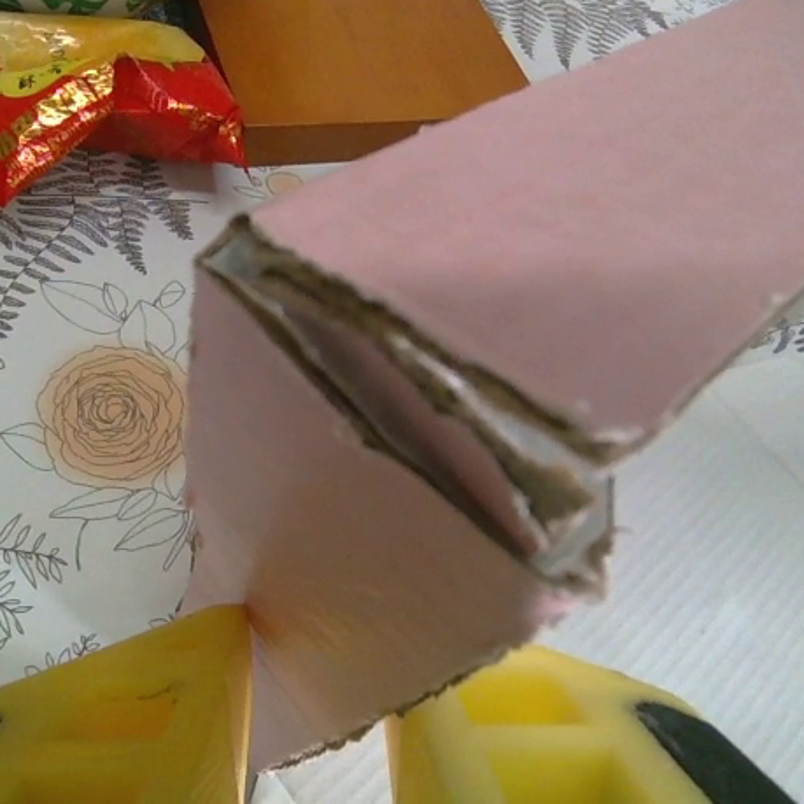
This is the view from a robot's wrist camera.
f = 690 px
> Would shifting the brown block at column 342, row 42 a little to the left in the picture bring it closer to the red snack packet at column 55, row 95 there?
yes
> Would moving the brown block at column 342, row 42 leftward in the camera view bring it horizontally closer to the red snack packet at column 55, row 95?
yes
